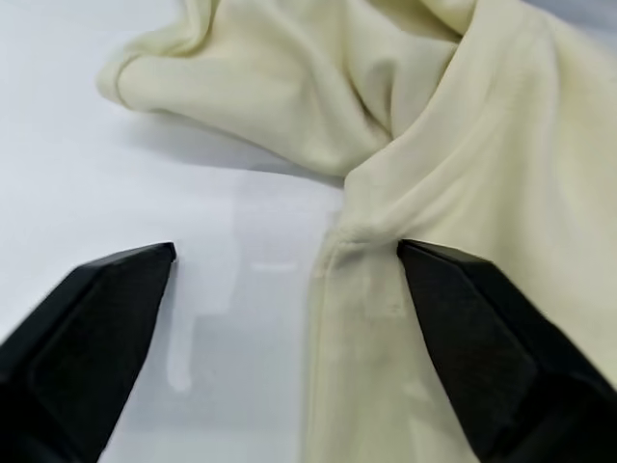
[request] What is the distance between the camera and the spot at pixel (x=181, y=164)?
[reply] The spot at pixel (x=181, y=164) has a depth from the camera of 11.3 cm.
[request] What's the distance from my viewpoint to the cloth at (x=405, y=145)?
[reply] From the lens, the cloth at (x=405, y=145) is about 9.6 cm away.
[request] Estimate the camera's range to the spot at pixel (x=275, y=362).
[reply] The z-distance from the camera to the spot at pixel (x=275, y=362) is 9.7 cm.
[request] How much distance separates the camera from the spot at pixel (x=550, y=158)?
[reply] Along the camera's viewing axis, the spot at pixel (x=550, y=158) is 10.0 cm out.
